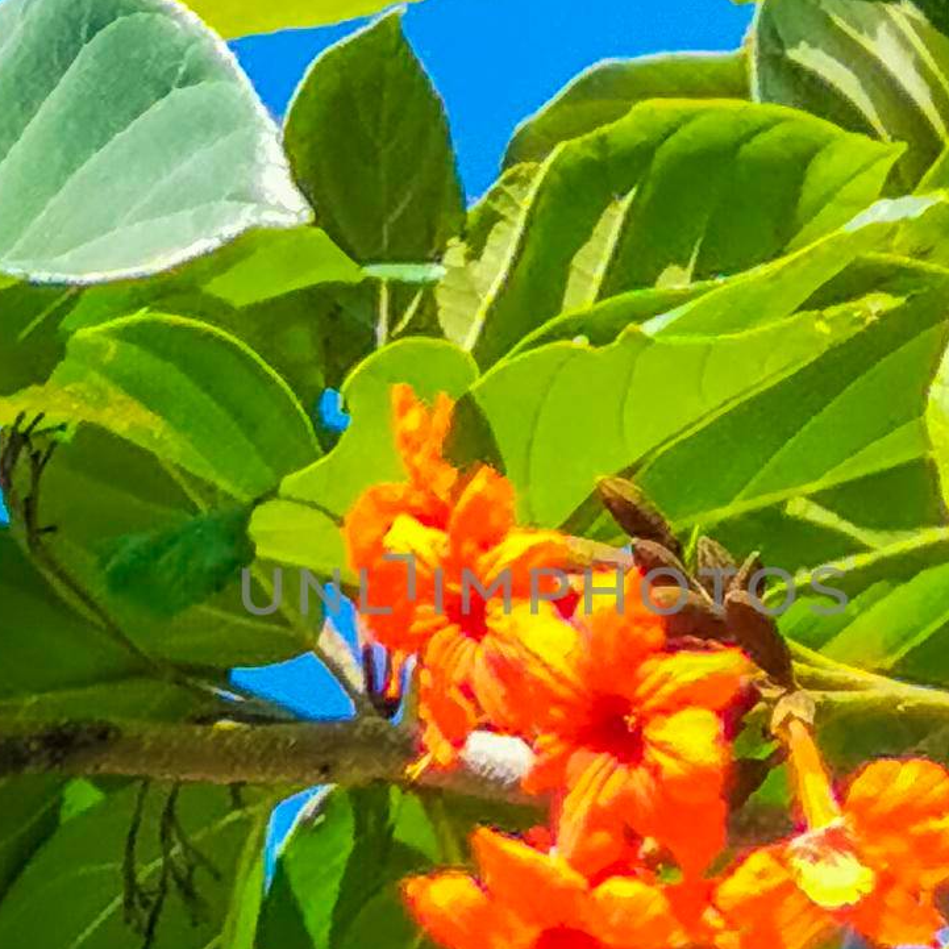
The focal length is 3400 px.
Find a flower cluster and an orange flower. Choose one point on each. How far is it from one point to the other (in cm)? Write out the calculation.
Flower cluster: pixel (624, 836), depth ~ 38.2 cm
Orange flower: pixel (441, 573), depth ~ 41.9 cm
Offset in the image plane ~ 3.7 cm
Depth offset = 41.9 - 38.2 = 3.7 cm
Total distance = sqrt(offset in the image plane**2 + depth offset**2) = sqrt(3.7**2 + 3.7**2) = 5.2 cm
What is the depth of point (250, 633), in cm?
54.1
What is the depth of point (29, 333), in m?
0.47
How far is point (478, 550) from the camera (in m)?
0.42
